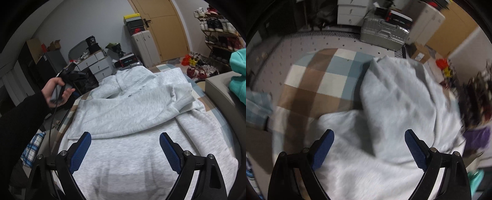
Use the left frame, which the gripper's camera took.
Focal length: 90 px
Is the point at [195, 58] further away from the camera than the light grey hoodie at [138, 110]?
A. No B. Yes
B. Yes
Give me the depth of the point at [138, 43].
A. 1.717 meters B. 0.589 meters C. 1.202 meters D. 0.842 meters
C. 1.202 meters
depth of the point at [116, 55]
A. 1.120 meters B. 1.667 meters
B. 1.667 meters
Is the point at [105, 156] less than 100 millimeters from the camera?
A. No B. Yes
A. No
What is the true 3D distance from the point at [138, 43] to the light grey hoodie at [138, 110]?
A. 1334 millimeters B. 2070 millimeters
A. 1334 millimeters
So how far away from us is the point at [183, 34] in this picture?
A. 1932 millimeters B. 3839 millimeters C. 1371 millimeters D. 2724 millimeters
C. 1371 millimeters
